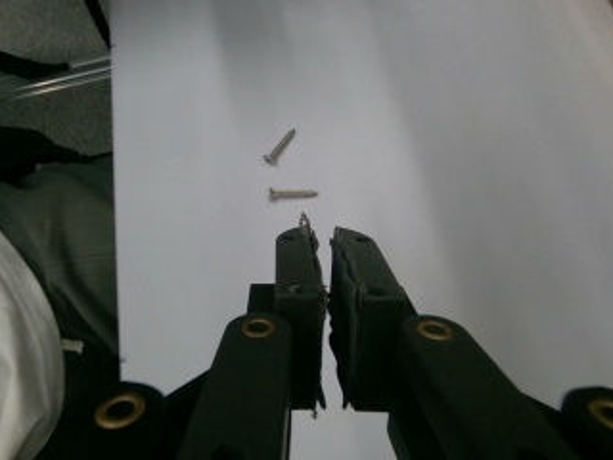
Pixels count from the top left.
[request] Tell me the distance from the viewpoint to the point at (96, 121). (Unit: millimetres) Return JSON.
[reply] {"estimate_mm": 1109}
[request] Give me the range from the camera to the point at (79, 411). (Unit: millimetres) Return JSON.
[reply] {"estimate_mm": 53}
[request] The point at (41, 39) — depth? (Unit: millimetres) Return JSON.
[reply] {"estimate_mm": 1262}
